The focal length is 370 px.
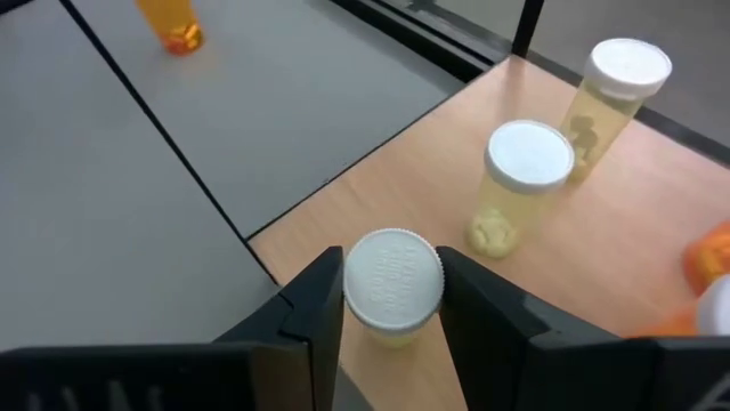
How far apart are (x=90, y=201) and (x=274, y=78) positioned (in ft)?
0.533

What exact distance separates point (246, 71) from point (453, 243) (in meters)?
0.242

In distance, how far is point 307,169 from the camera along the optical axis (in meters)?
0.252

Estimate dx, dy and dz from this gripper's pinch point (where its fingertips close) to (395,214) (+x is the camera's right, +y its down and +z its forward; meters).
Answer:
(0.005, -0.014, 0.068)

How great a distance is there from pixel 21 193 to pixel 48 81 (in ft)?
0.427

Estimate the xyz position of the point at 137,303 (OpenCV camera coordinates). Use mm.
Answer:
(-130, 57, 211)

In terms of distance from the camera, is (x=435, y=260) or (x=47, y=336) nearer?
(x=435, y=260)

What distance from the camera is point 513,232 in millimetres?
146

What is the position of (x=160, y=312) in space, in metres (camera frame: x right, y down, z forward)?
(-0.114, 0.061, 0.207)

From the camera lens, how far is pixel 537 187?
11.2cm

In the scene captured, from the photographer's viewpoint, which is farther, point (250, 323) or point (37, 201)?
point (37, 201)

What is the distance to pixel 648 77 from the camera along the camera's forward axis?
0.129 metres

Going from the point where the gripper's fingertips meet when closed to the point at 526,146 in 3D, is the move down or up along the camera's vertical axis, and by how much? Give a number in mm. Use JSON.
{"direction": "up", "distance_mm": 37}

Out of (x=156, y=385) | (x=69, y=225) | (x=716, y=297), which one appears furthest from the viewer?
(x=69, y=225)

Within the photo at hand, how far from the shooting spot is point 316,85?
0.297 m

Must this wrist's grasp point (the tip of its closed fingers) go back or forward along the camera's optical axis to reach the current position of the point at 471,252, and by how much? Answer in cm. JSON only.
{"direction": "forward", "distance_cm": 5.5}

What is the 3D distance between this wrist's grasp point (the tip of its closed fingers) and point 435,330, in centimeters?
5.4

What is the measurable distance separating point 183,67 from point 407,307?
325 mm

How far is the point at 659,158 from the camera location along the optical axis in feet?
0.598

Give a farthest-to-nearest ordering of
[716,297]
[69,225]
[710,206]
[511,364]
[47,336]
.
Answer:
[69,225] → [47,336] → [710,206] → [716,297] → [511,364]

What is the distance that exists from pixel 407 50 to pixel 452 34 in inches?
1.50

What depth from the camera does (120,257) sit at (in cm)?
22.9

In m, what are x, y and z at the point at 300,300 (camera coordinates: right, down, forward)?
(-0.012, 0.019, 0.073)

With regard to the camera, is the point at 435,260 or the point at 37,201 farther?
the point at 37,201

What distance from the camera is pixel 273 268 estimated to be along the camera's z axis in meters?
0.169

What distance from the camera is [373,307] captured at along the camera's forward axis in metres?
0.091

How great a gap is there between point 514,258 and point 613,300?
40 millimetres
